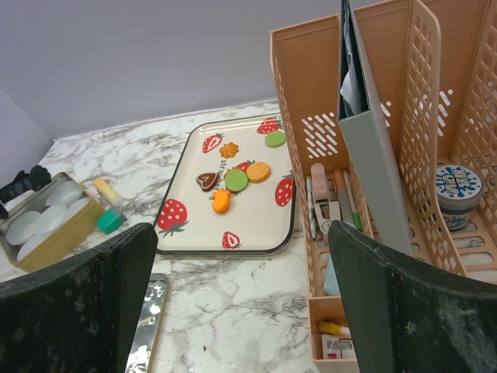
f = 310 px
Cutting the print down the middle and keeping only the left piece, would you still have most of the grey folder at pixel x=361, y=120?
No
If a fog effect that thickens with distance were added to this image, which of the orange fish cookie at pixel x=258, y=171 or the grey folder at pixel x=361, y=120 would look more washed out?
The orange fish cookie
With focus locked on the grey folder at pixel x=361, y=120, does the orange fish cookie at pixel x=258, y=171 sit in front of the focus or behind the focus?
Behind the focus
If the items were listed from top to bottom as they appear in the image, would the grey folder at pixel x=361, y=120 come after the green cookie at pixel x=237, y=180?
No
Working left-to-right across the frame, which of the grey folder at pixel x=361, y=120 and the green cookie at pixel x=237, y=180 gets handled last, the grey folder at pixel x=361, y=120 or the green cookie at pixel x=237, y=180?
The grey folder
